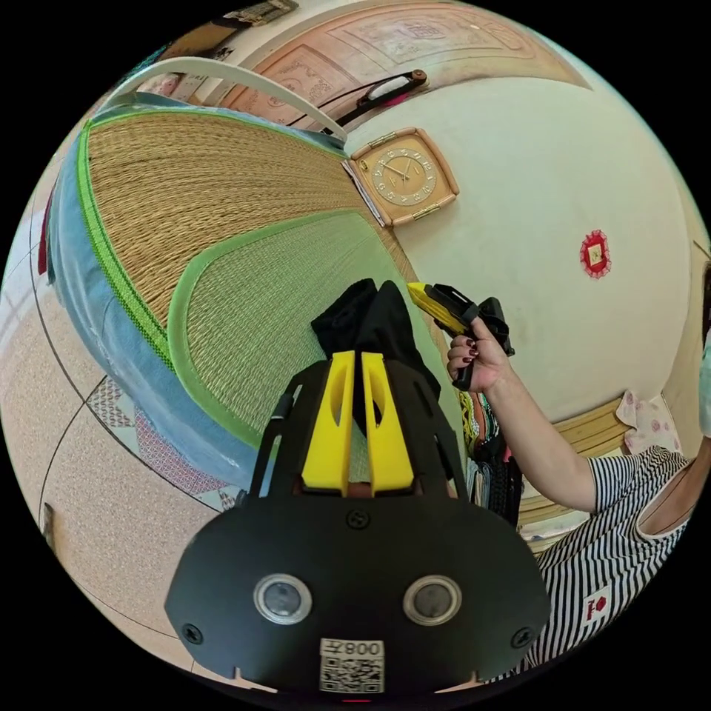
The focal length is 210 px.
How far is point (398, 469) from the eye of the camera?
0.065 metres

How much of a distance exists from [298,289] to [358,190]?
71.5cm

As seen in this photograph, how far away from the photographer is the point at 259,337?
0.184 m

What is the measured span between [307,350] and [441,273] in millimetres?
916

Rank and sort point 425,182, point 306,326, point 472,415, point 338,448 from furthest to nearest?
1. point 472,415
2. point 425,182
3. point 306,326
4. point 338,448

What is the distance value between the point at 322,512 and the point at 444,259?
3.458 feet

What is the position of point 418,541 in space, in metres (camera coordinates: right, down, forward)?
(0.016, 0.047, 0.041)

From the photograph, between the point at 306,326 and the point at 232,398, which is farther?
the point at 306,326

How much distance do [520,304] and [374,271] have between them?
86.3 cm

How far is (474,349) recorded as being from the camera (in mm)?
287

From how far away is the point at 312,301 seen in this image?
27.1cm

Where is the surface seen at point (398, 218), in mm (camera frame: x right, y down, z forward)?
(162, -603, 737)

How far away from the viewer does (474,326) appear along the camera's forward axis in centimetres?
28.3

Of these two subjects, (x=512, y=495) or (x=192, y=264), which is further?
(x=512, y=495)

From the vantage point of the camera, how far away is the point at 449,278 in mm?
915

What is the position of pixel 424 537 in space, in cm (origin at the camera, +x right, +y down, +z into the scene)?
(1.7, 4.6, 4.2)

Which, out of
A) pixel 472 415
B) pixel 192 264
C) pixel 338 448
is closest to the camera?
pixel 338 448

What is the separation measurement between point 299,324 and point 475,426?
1140 mm

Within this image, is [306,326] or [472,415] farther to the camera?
[472,415]

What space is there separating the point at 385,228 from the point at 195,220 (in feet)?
2.647

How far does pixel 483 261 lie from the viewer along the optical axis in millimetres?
806

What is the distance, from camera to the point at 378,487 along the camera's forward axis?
0.061 meters

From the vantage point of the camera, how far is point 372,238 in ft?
1.923
